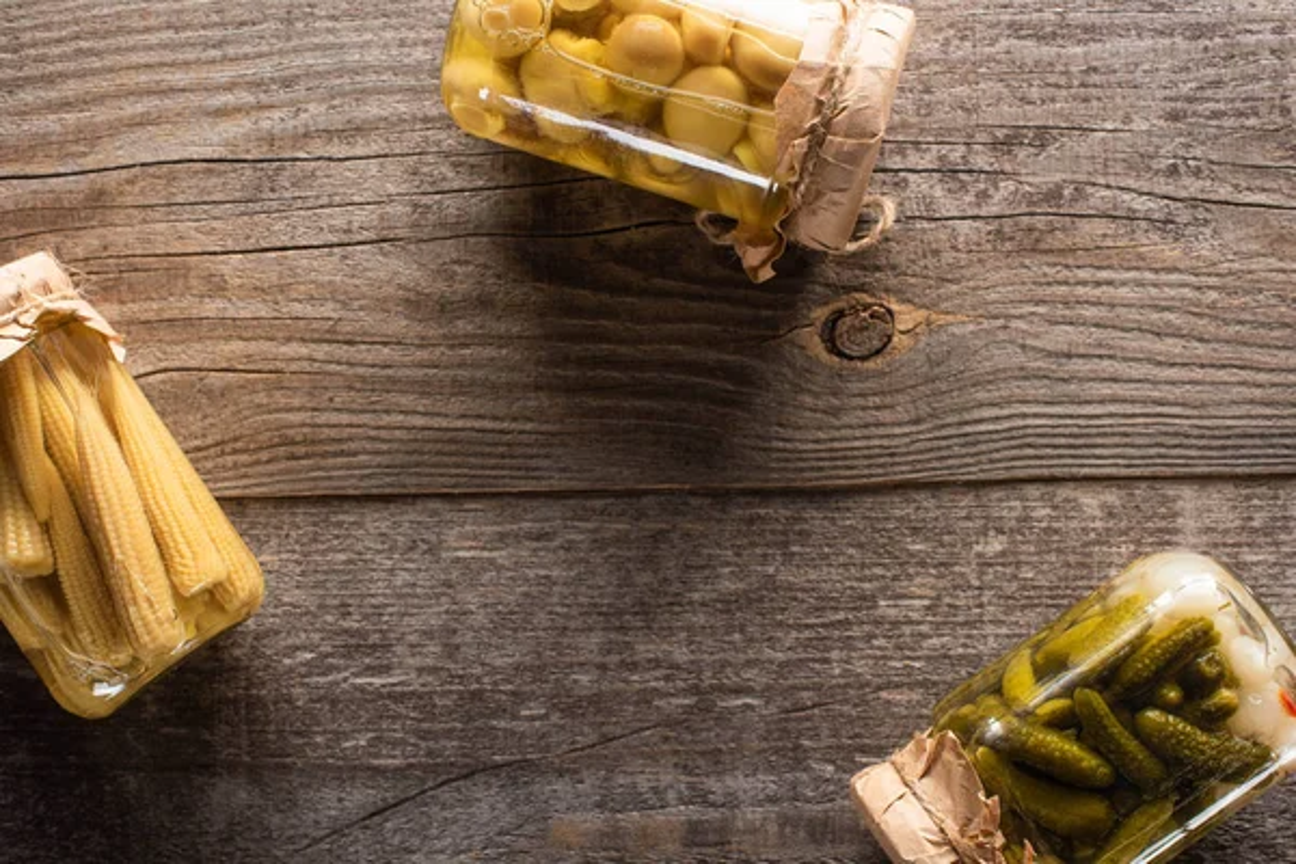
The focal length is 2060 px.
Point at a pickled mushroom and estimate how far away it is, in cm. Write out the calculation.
Position in the image: (567, 83)
Opposite edges: (560, 31), (573, 143)
Size in the image = sqrt((573 - 560)^2 + (143 - 31)^2) = 113 px
Real size: about 3.3 cm
Depth = focal length * real size / size in the image = 2060 * 3.3 / 113 = 60.2 cm
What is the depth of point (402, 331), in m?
0.681
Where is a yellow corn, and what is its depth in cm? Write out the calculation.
Position in the image: (124, 536)
Opposite edges: (78, 394), (160, 653)
Size in the image = sqrt((160 - 78)^2 + (653 - 394)^2) = 272 px
Real size: about 8.1 cm
Depth = focal length * real size / size in the image = 2060 * 8.1 / 272 = 61.3 cm
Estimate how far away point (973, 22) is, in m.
0.669
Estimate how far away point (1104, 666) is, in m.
0.613
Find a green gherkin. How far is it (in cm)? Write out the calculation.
Position in the image: (1046, 800)
Opposite edges: (973, 763), (1109, 830)
Size in the image = sqrt((1109 - 973)^2 + (830 - 763)^2) = 152 px
Real size: about 4.5 cm
Depth = focal length * real size / size in the image = 2060 * 4.5 / 152 = 61.0 cm
